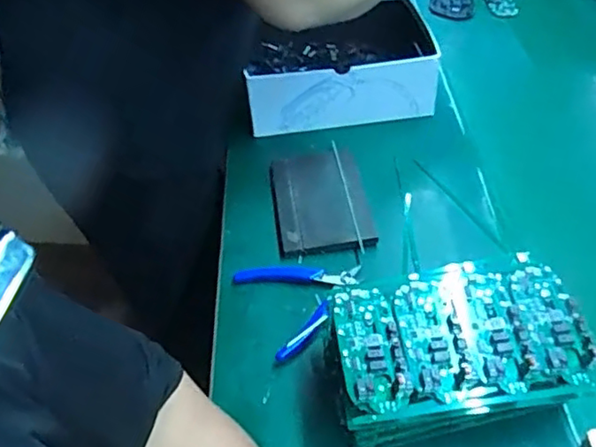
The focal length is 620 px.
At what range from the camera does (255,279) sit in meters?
0.615

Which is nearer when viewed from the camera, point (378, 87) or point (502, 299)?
point (502, 299)

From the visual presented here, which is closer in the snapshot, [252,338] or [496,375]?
[496,375]

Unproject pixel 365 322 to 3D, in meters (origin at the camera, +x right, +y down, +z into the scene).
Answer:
(0.052, 0.076, 0.476)

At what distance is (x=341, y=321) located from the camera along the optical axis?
0.478 metres

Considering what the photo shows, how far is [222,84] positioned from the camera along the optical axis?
759 mm

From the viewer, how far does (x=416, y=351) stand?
461 millimetres

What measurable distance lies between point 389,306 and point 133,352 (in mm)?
193

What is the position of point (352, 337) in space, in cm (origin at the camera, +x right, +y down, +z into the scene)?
(4.1, 8.6, 46.9)

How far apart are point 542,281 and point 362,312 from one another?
149mm

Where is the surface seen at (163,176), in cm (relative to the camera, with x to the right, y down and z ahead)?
(-15.3, -5.4, 71.4)

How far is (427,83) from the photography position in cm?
73.7

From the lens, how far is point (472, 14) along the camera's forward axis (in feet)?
3.160

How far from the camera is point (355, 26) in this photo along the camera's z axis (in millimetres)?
856

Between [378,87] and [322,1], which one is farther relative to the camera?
[378,87]

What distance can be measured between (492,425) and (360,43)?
55.4cm

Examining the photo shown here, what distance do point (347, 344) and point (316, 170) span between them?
28.6cm

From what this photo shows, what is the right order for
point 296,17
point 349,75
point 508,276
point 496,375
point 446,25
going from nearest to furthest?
point 496,375 → point 508,276 → point 296,17 → point 349,75 → point 446,25

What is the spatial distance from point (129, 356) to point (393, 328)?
192 millimetres

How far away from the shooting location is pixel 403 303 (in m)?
0.486

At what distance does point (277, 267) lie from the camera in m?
0.620

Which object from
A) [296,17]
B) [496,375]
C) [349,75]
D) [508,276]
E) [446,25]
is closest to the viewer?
[496,375]

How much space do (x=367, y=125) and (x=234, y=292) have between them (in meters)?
0.299
